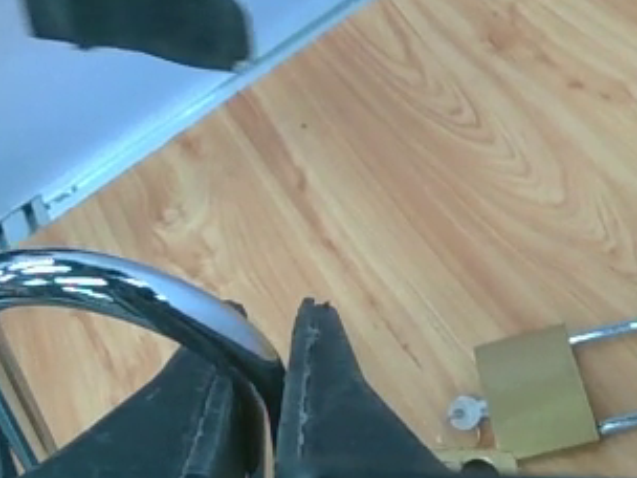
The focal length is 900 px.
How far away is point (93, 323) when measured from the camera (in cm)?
61.9

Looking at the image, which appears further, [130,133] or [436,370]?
[130,133]

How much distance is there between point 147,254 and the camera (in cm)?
63.5

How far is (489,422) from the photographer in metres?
0.482

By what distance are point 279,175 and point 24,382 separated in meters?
0.227

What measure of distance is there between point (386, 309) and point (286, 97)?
201 millimetres

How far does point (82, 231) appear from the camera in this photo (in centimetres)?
67.0

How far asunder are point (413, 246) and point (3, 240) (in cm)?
36.0

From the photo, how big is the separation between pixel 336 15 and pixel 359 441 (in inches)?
25.41

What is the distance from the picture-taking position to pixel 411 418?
503 millimetres

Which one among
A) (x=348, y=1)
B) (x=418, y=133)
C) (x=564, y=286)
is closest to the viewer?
(x=564, y=286)

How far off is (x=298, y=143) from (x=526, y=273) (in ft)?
0.645

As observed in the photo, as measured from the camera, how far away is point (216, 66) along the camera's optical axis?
211 millimetres

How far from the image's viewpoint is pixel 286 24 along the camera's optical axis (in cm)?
75.0

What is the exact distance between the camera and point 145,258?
633mm

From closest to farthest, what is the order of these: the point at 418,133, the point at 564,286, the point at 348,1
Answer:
1. the point at 564,286
2. the point at 418,133
3. the point at 348,1

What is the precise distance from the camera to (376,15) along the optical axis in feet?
2.216

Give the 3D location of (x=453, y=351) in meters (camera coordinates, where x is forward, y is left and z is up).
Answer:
(0.515, -0.077, -0.063)

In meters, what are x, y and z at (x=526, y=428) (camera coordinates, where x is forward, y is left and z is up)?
(0.462, -0.106, -0.096)

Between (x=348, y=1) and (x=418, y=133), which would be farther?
(x=348, y=1)

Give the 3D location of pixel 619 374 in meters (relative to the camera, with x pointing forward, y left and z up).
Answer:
(0.475, -0.157, -0.070)

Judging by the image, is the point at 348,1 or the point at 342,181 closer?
the point at 342,181
